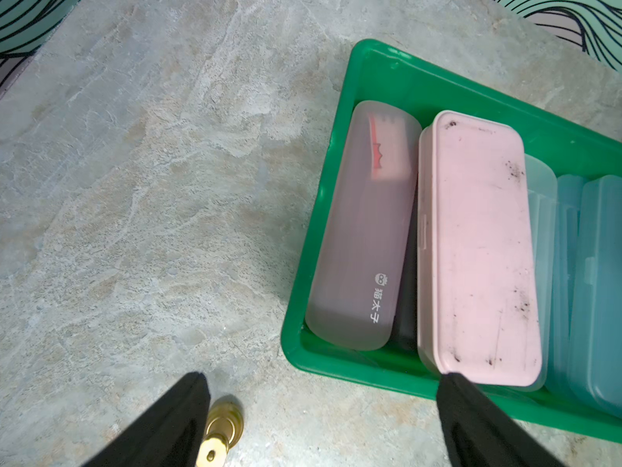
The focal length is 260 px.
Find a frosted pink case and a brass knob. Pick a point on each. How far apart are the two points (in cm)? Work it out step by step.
Frosted pink case: at (479, 331), depth: about 19.5 cm
Brass knob: at (225, 423), depth: about 18.3 cm
Difference across the image: about 19.3 cm
Depth difference = 19.5 - 18.3 = 1.2 cm
Distance = sqrt(difference across the image^2 + depth difference^2) = sqrt(19.3^2 + 1.2^2) = 19.3 cm
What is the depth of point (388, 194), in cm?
23.6
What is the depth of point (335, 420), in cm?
21.2
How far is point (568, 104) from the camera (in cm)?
34.9
